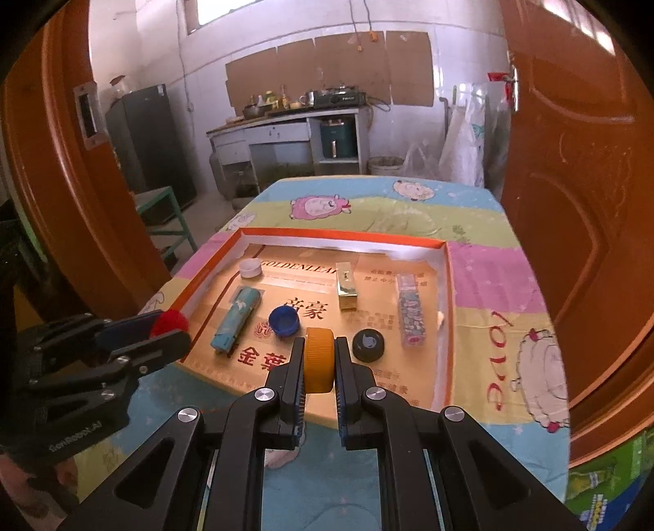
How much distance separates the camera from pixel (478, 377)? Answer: approximately 18.4 centimetres
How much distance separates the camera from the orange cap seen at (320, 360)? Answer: approximately 9.8 centimetres
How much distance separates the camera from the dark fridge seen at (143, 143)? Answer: approximately 170.7 centimetres
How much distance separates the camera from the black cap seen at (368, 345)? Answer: approximately 21.2 centimetres
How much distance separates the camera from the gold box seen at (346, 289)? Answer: approximately 25.3 centimetres
